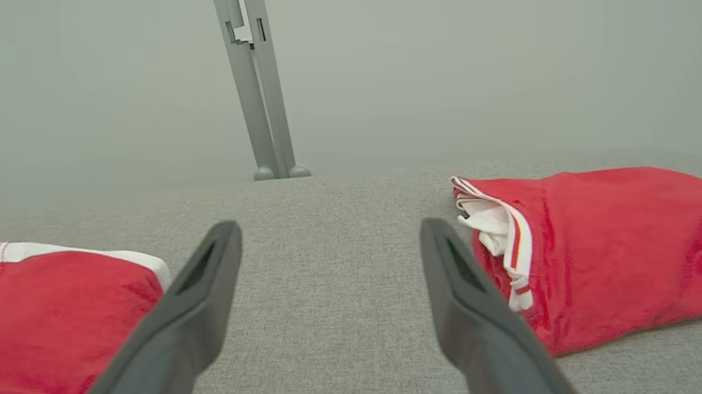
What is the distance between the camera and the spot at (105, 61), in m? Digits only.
0.744
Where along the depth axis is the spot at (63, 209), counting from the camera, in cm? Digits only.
51.0
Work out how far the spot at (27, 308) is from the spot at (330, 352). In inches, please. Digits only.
7.5
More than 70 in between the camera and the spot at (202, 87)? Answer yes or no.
no
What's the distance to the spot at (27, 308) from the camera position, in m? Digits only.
0.256
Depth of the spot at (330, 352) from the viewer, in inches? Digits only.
11.3
